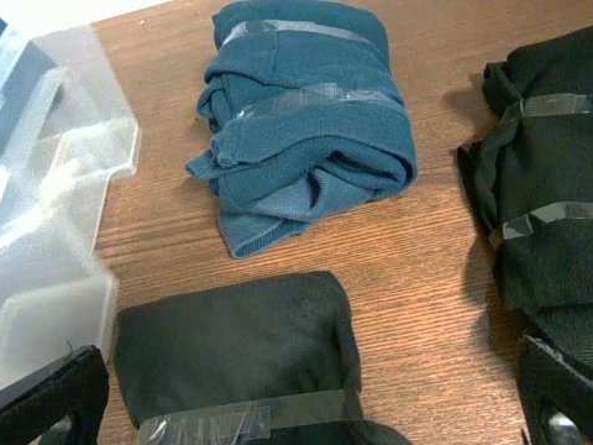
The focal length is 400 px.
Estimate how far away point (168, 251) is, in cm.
26.8
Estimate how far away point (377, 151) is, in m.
0.23
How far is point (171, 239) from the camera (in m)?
0.28
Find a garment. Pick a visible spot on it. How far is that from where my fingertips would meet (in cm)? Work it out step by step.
Where the fingertips would meet: at (294, 368), depth ≈ 9.5 cm
Garment: at (305, 158), depth ≈ 22.3 cm
Forward = object depth - fingertip depth = 22.3 - 9.5 = 12.8 cm
Right of the fingertips ≈ 0.6 cm
Down from the fingertips ≈ -6.9 cm
Distance = √(forward² + right² + down²) = √(12.8² + 0.6² + (-6.9)²) = 14.6 cm
